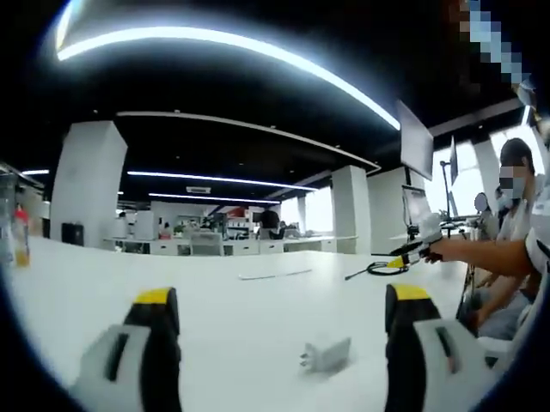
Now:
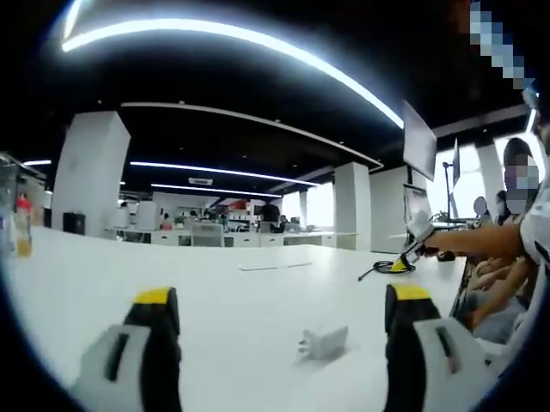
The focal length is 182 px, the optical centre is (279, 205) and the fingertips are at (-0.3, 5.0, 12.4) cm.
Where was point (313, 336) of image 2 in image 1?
[315, 349]
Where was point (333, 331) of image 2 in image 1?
[336, 344]
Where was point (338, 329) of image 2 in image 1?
[341, 341]
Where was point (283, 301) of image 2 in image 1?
[283, 311]
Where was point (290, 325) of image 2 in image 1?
[291, 336]
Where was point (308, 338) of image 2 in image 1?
[310, 352]
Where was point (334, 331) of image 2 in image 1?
[337, 344]
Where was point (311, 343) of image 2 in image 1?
[313, 357]
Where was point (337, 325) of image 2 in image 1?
[339, 337]
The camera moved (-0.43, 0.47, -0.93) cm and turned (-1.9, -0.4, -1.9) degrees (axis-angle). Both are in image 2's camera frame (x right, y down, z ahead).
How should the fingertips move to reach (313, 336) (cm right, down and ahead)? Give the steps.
Same point in image 1: (315, 349)
Lens distortion: too large to triangulate
Estimated depth ≈ 16.0 cm
Right of the camera ≈ 3.8 cm
Down from the camera ≈ 14.4 cm
From the fingertips = (right, down, depth) - fingertips = (3.8, 14.4, 16.0) - (-0.3, 5.0, 12.4) = (4.1, 9.4, 3.6) cm
Between the fingers? no
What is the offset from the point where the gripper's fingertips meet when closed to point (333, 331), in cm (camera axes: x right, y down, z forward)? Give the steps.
Same point in image 1: (336, 344)
Lens distortion: too large to triangulate
Estimated depth ≈ 16.2 cm
Right of the camera ≈ 6.2 cm
Down from the camera ≈ 14.3 cm
From the fingertips = (right, down, depth) - fingertips = (6.2, 14.3, 16.2) - (-0.3, 5.0, 12.4) = (6.5, 9.3, 3.8) cm
Between the fingers? no
